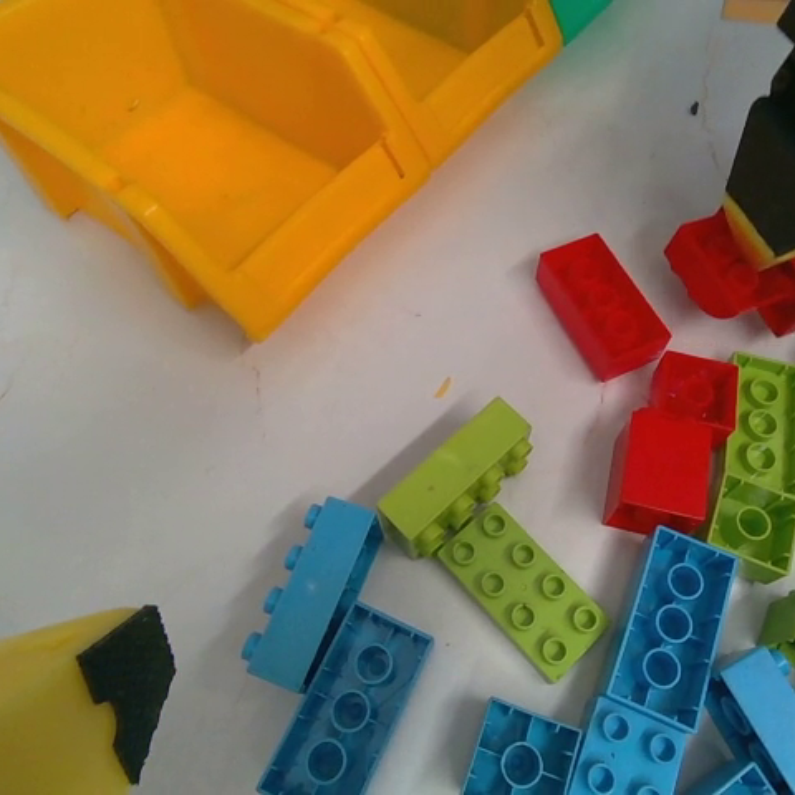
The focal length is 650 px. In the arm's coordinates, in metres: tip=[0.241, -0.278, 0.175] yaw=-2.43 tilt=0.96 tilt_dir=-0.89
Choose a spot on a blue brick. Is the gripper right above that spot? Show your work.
Blue brick: pixel (335, 741)
Where the gripper would land: (463, 711)
Offset right in the picture ≈ -0.042 m
Offset up in the picture ≈ -0.010 m
Picture right, in the arm's axes = (cos(yaw), sin(yaw)) = (cos(-2.43), sin(-2.43)) = (-0.757, -0.653)
Picture up, in the arm's axes = (-sin(yaw), cos(yaw)) = (0.653, -0.757)
Move = offset right × picture right + offset up × picture up = -0.042 × (-0.757, -0.653) + (-0.010) × (0.653, -0.757) = (0.025, 0.035) m
Goal = tip + move = (0.241, -0.278) + (0.025, 0.035) = (0.266, -0.243) m
Length of the move = √(0.025² + 0.035²) = 0.043 m
Lined up (within 0.02 m)? 0.043 ≥ 0.02, so no
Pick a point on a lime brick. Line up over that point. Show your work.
Lime brick: pixel (512, 578)
Where the gripper would land: (463, 711)
Offset right in the picture ≈ 0.018 m
Offset up in the picture ≈ 0.045 m
Picture right, in the arm's axes = (cos(yaw), sin(yaw)) = (cos(-2.43), sin(-2.43)) = (-0.757, -0.653)
Picture up, in the arm's axes = (-sin(yaw), cos(yaw)) = (0.653, -0.757)
Move = offset right × picture right + offset up × picture up = 0.018 × (-0.757, -0.653) + 0.045 × (0.653, -0.757) = (0.016, -0.046) m
Goal = tip + move = (0.241, -0.278) + (0.016, -0.046) = (0.257, -0.324) m
Length of the move = √(0.016² + (-0.046)²) = 0.049 m
Lined up already (within 0.02 m)? 0.049 ≥ 0.02, so no
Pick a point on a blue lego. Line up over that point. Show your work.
Blue lego: pixel (332, 567)
Where the gripper would land: (463, 711)
Offset right in the picture ≈ -0.046 m
Offset up in the picture ≈ 0.043 m
Picture right, in the arm's axes = (cos(yaw), sin(yaw)) = (cos(-2.43), sin(-2.43)) = (-0.757, -0.653)
Picture up, in the arm's axes = (-sin(yaw), cos(yaw)) = (0.653, -0.757)
Move = offset right × picture right + offset up × picture up = -0.046 × (-0.757, -0.653) + 0.043 × (0.653, -0.757) = (0.063, -0.003) m
Goal = tip + move = (0.241, -0.278) + (0.063, -0.003) = (0.304, -0.281) m
Length of the move = √(0.063² + (-0.003)²) = 0.063 m
Lined up already (within 0.02 m)? 0.063 ≥ 0.02, so no
